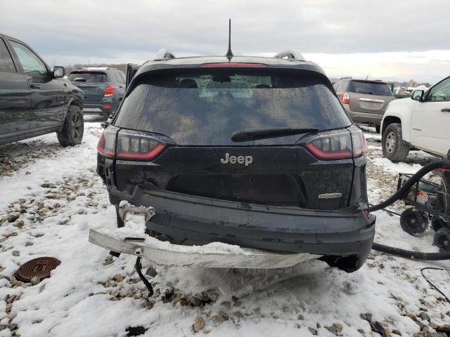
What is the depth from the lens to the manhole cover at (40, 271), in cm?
274.4
